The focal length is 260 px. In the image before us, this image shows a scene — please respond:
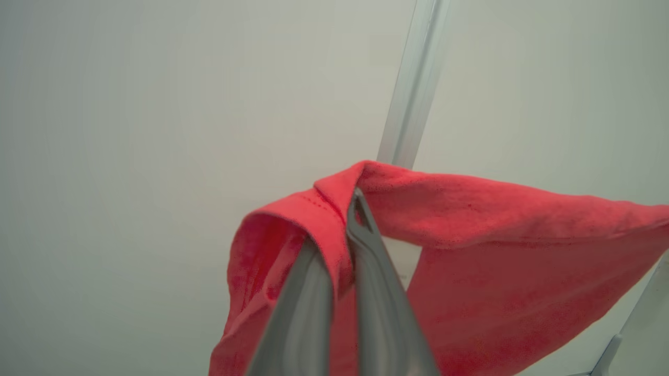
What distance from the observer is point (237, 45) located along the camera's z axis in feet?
1.11

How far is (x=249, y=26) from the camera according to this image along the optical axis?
13.10 inches

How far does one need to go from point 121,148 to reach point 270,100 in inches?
8.42

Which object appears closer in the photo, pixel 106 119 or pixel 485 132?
pixel 106 119

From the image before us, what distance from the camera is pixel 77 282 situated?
0.37 metres

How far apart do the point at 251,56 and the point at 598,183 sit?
2.633 ft

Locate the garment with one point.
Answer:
(496,261)

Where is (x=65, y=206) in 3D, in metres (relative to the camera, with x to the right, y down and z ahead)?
(-0.380, 0.036, 0.342)

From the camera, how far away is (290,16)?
34.4 centimetres

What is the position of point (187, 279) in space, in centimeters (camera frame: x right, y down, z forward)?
(-23.9, 16.1, 41.1)

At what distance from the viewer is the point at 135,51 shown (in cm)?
30.0

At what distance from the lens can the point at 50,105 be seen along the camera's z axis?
30.4 centimetres

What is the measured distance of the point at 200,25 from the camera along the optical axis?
1.035 ft

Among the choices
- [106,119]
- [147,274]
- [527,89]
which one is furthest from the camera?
[527,89]

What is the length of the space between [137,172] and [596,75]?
34.20 inches

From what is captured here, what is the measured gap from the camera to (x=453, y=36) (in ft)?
1.35

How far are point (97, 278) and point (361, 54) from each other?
53.1 cm

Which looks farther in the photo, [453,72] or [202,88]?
[453,72]
